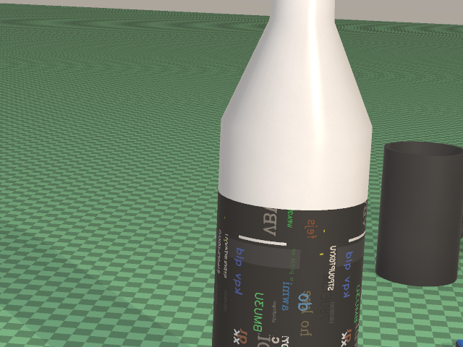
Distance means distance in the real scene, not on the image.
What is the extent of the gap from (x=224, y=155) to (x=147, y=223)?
1.804 feet

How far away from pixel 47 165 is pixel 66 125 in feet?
1.036

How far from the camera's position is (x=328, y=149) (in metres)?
0.490

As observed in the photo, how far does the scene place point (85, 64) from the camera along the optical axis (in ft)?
8.264

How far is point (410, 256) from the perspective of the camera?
87.9 cm

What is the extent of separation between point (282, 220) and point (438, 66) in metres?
2.426

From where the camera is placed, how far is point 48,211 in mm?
1083

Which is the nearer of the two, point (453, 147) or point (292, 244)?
point (292, 244)

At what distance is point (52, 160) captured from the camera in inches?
52.99

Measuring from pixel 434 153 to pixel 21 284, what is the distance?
376 millimetres

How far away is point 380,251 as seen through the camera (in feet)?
2.958

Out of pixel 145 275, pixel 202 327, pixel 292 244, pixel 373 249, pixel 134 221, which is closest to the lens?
pixel 292 244

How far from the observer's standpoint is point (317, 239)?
49.8 centimetres

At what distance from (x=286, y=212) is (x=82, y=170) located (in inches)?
32.66

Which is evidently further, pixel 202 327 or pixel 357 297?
pixel 202 327

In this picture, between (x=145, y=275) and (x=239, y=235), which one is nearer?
(x=239, y=235)

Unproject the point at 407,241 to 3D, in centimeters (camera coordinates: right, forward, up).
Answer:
(14.9, 87.7, -5.8)

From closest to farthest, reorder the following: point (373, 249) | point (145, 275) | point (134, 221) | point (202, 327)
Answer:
point (202, 327) → point (145, 275) → point (373, 249) → point (134, 221)

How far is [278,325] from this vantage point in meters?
0.505

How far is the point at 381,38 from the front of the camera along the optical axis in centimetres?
383.5

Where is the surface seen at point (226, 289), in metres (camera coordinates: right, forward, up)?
(-0.002, 0.519, -0.058)

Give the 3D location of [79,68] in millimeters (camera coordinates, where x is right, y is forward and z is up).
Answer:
(-356, 2434, 246)

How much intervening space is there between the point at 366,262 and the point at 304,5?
48.6 centimetres
